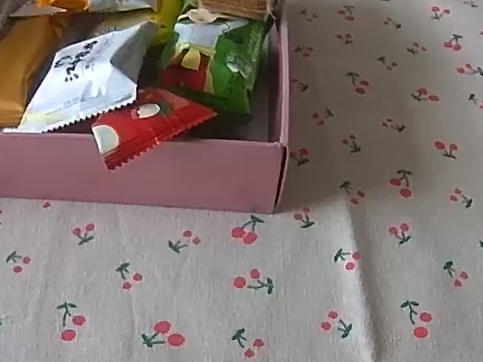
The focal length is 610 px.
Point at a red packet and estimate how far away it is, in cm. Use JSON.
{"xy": [136, 128], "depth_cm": 24.9}
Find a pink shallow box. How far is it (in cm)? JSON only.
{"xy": [204, 172], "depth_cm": 26.7}
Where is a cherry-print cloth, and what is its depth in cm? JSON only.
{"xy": [474, 249], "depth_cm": 26.7}
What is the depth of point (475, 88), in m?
0.334
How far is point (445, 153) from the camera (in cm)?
30.4
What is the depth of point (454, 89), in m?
0.336
